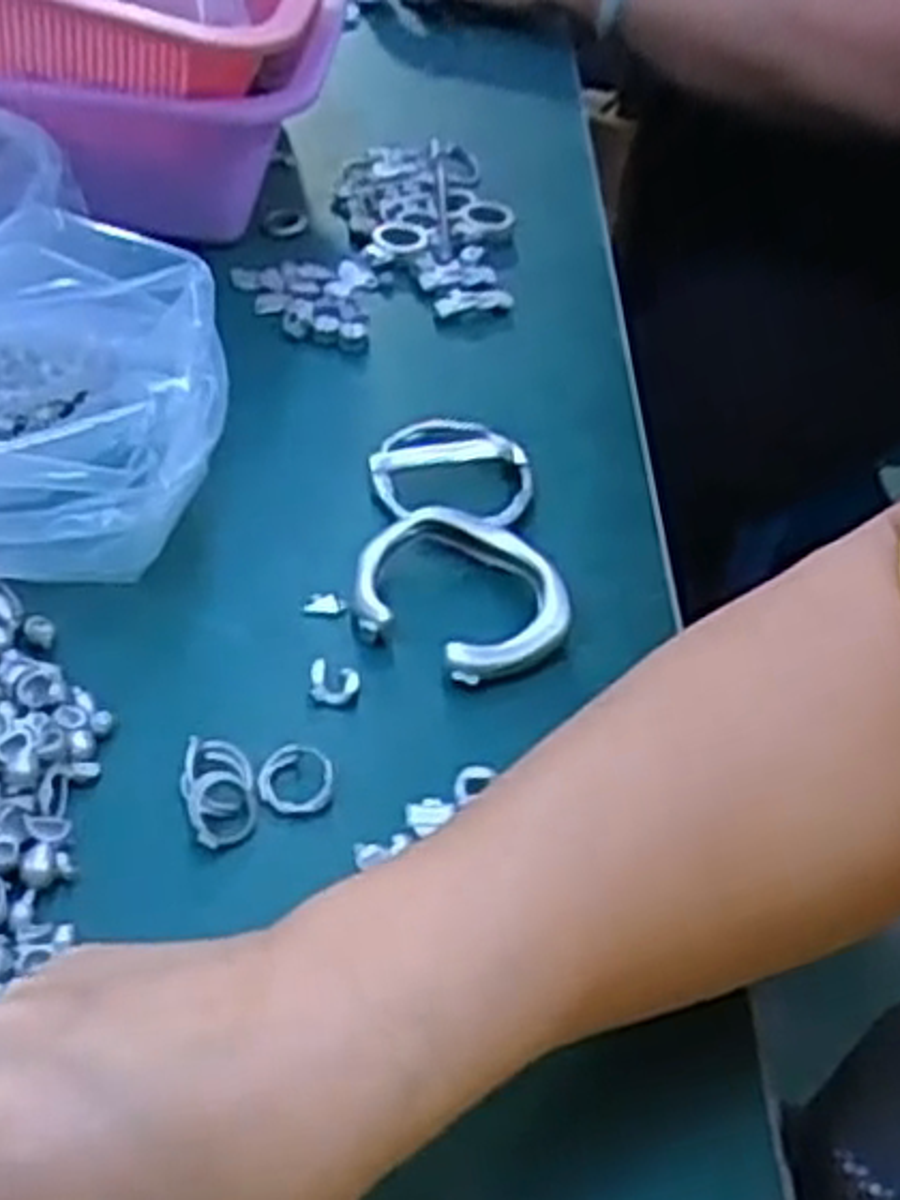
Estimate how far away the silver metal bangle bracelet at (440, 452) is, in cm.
50.1
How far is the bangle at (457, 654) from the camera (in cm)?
45.0
